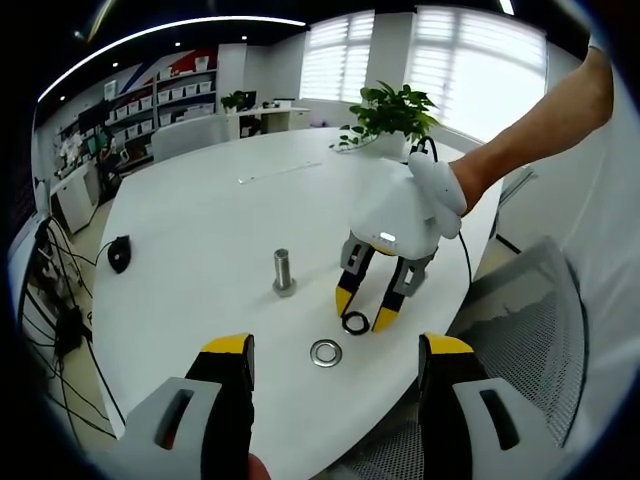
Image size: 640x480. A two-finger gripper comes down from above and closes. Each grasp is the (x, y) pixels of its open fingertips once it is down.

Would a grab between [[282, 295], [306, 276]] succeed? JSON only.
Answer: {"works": false, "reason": "misses"}

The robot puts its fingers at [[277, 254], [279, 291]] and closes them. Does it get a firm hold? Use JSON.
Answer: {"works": true}

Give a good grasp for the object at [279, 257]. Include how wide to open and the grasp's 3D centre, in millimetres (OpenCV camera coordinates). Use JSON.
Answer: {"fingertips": [[268, 272], [297, 269]], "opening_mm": 37, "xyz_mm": [-61, 33, 266]}

